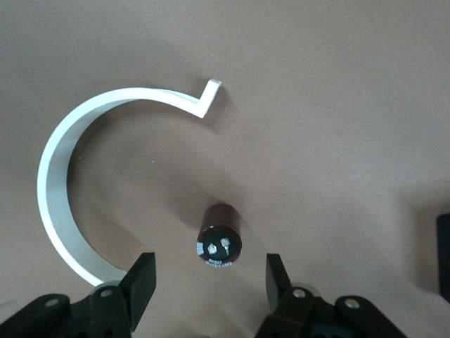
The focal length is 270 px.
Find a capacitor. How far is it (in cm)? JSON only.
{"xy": [219, 244], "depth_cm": 16.7}
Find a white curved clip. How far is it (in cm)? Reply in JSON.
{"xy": [67, 239], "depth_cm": 20.5}
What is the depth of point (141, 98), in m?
0.181
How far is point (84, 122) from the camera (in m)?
0.192
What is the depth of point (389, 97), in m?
0.194
